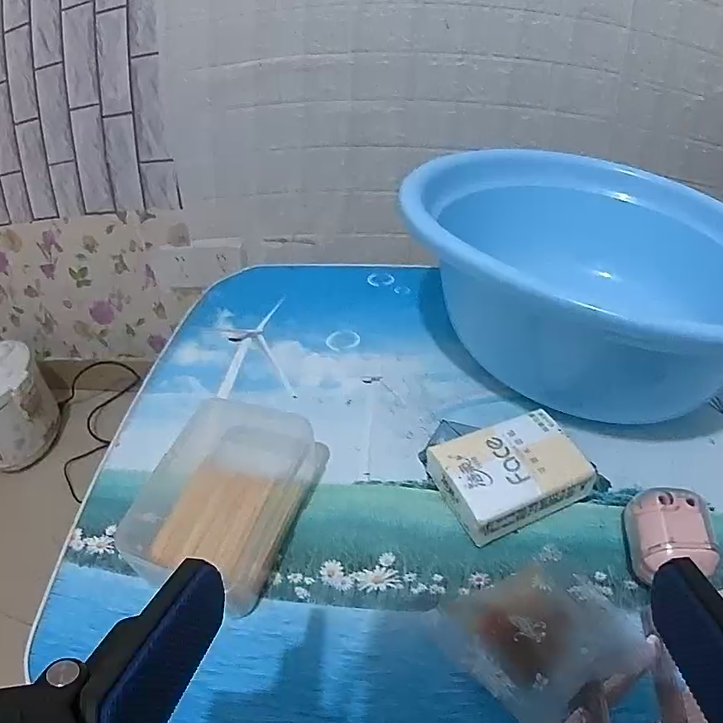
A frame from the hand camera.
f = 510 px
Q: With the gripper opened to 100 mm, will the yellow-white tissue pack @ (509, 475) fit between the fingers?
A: yep
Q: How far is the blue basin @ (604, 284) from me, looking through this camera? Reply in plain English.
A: Measured from the camera, the blue basin @ (604, 284) is 373 mm away.
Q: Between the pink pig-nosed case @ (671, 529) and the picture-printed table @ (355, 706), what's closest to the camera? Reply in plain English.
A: Looking at the pink pig-nosed case @ (671, 529) and the picture-printed table @ (355, 706), the camera sits closer to the picture-printed table.
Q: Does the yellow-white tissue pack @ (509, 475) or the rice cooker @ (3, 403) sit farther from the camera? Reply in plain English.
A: Checking the yellow-white tissue pack @ (509, 475) against the rice cooker @ (3, 403), the farther from the camera turns out to be the rice cooker.
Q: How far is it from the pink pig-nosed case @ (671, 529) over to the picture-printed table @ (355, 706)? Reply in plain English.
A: The direct distance between the pink pig-nosed case @ (671, 529) and the picture-printed table @ (355, 706) works out to 143 mm.
